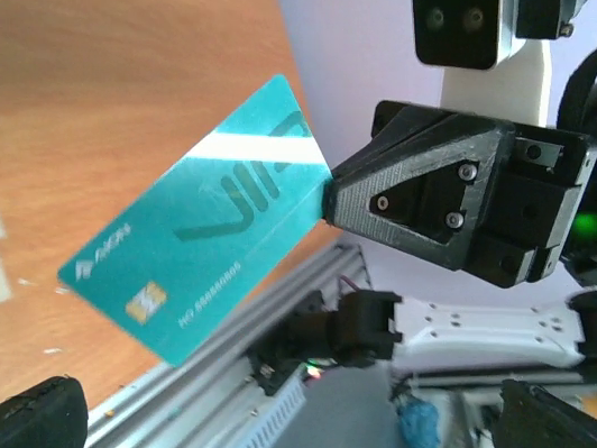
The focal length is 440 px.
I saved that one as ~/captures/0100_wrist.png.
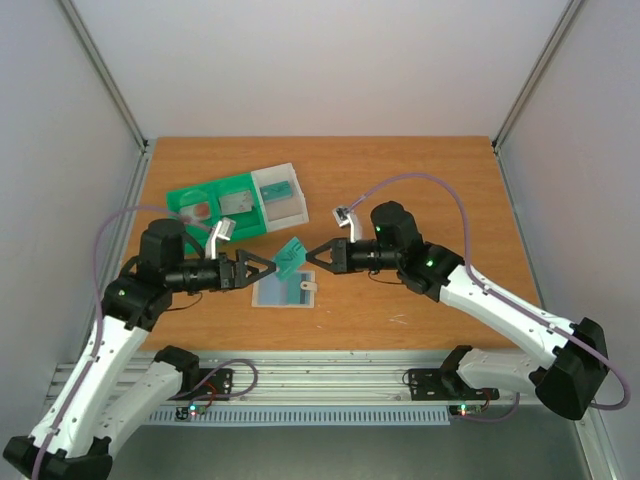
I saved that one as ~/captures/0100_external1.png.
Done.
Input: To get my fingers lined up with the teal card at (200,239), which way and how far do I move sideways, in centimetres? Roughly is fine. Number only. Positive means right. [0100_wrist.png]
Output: -3
